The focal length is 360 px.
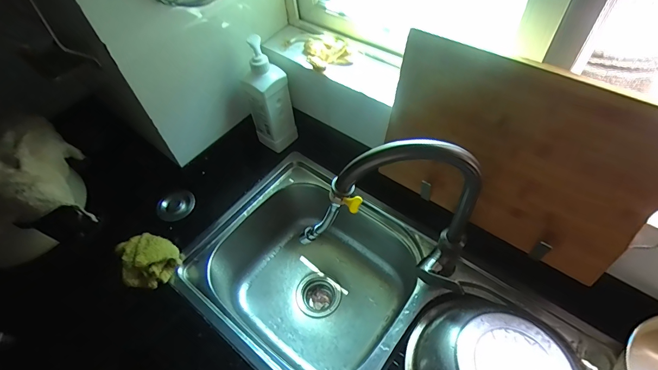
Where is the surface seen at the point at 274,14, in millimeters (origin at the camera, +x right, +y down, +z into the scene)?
(-138, -432, 913)

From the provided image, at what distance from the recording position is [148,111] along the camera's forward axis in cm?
70.1

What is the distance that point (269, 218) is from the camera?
86.8cm

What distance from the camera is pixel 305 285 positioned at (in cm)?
92.6

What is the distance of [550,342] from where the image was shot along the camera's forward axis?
550mm

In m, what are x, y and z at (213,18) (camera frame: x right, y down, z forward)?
(-0.252, -0.363, 0.786)

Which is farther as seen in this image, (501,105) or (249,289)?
(249,289)

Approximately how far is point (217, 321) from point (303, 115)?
50.0cm

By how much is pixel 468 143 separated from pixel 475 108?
6.0 centimetres

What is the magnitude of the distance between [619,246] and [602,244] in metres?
0.020

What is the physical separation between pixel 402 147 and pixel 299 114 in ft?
1.586

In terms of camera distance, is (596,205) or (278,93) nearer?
(596,205)

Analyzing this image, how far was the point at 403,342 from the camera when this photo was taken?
2.094ft

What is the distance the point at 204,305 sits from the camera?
723 mm

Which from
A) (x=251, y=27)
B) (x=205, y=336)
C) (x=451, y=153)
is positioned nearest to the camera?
(x=451, y=153)

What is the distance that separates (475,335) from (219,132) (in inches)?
26.86

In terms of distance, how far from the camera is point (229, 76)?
34.01 inches

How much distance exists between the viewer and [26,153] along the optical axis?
679mm

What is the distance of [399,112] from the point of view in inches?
24.95

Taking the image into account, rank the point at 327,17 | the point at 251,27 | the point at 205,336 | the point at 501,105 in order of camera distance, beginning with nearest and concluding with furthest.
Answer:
the point at 501,105 < the point at 205,336 < the point at 327,17 < the point at 251,27

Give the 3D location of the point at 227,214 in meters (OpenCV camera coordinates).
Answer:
(-0.232, 0.067, 0.822)

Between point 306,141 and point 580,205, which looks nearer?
point 580,205

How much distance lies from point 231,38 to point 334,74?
0.919ft
